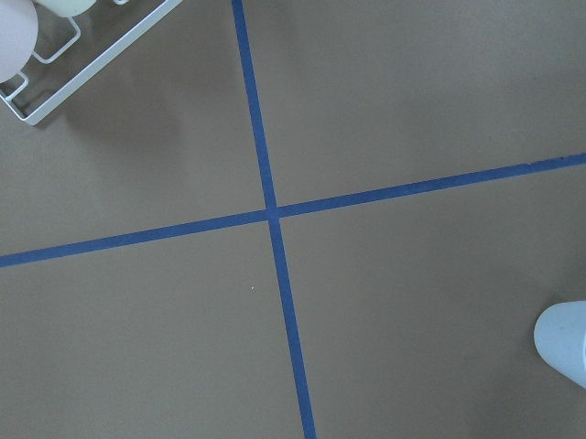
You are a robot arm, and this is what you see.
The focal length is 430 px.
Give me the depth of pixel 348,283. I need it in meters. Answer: About 0.376 meters.
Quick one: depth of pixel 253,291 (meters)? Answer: About 0.377 meters.
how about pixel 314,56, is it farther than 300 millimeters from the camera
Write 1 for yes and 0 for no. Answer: 1
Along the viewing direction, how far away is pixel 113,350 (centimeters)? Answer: About 37.5 centimeters.
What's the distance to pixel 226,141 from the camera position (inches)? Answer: About 15.4 inches.
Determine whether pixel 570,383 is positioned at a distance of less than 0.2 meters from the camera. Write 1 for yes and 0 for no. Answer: 0
